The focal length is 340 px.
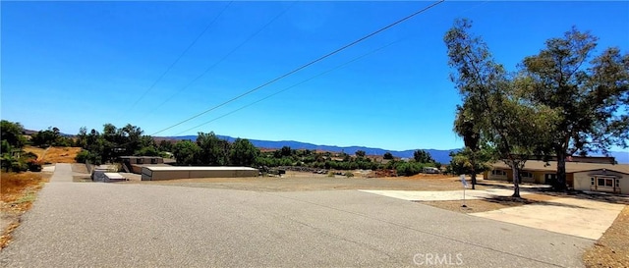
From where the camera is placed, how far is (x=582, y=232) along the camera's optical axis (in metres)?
11.9

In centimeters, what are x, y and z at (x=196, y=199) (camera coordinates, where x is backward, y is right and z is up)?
(-1398, -482, -268)

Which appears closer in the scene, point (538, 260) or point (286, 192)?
point (538, 260)

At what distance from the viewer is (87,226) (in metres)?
8.41

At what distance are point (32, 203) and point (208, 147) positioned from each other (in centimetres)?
5764

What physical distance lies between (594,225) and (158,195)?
18.0 m

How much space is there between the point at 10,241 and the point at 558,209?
21.9 meters

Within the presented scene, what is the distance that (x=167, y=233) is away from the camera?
805 cm

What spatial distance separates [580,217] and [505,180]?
29.6 meters

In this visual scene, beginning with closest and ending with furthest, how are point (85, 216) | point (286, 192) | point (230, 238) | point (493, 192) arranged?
point (230, 238), point (85, 216), point (286, 192), point (493, 192)

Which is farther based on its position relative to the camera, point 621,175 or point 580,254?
point 621,175

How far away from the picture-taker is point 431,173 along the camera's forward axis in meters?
60.1

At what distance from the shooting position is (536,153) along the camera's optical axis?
30.6 meters

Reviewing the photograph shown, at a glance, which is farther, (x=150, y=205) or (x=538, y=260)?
(x=150, y=205)

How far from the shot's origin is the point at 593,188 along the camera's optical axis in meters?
33.9

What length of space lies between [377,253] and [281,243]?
6.89 feet

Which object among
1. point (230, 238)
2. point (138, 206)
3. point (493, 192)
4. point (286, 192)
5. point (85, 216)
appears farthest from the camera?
point (493, 192)

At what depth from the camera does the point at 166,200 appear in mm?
13383

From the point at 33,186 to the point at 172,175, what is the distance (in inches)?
497

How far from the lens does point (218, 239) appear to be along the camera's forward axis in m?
7.73

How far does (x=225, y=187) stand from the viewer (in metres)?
20.2

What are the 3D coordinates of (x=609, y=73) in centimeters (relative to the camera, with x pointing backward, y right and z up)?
(-2764, 2375, 490)

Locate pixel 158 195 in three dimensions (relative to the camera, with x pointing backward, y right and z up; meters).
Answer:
(-15.00, -6.80, -2.70)
